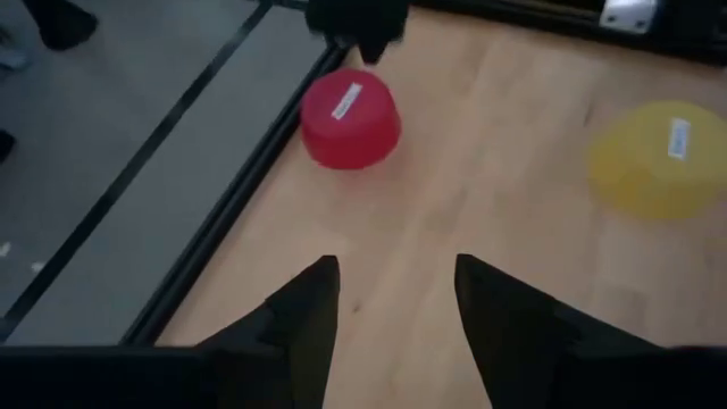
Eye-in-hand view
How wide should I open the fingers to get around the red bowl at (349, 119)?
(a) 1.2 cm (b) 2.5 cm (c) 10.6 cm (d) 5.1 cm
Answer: c
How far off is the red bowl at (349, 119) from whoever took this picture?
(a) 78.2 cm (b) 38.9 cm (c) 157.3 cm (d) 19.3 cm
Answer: b
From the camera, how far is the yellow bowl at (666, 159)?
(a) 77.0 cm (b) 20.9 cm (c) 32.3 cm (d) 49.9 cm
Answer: c
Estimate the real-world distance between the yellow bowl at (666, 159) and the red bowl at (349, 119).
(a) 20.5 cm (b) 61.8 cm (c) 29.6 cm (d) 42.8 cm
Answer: c
